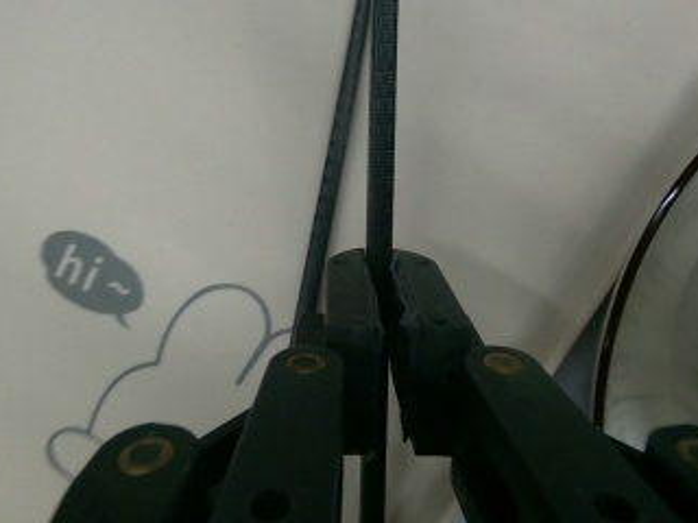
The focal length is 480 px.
Question: From this vantage point, how far off is the spot at pixel (679, 142)? (Unit: mm) Use a full sentence.
Answer: The spot at pixel (679, 142) lies at roughly 123 millimeters from the camera.

Question: How far into the scene is the spot at pixel (609, 94), counting from the camera? (Unit: mm) Tell me briefly.
Answer: The spot at pixel (609, 94) sits 127 millimeters from the camera.

Question: How far does the rabbit drawing at (158, 360) sit from the spot at pixel (566, 338)? (Unit: mm) Use a full sentence.
Answer: The direct distance between the spot at pixel (566, 338) and the rabbit drawing at (158, 360) works out to 109 millimeters.

Question: Compute the depth of the rabbit drawing at (158, 360) in camera coordinates. (Unit: mm) Use a full sentence.
Answer: The estimated depth of the rabbit drawing at (158, 360) from the camera is 128 millimeters.

Question: Please compute the straight-line distance between the spot at pixel (234, 223) and the spot at pixel (44, 127). (Unit: mm) Reply in plain English.
Answer: Straight-line distance, the spot at pixel (234, 223) to the spot at pixel (44, 127): 61 millimeters.

